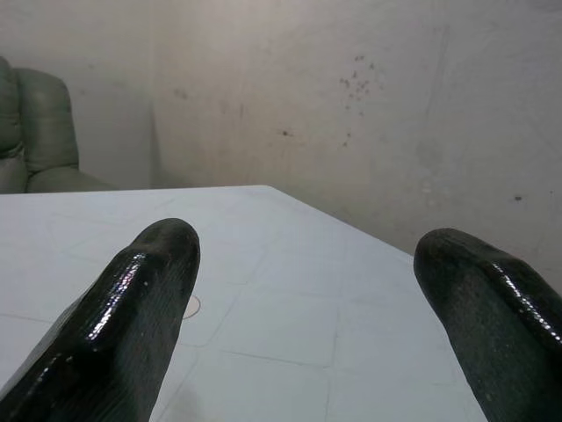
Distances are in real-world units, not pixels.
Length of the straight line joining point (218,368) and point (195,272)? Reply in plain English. roughly 23.3 centimeters
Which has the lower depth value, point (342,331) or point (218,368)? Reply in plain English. Point (218,368) is nearer the lens.
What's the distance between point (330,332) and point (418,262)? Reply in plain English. The distance is about 28.9 centimeters.
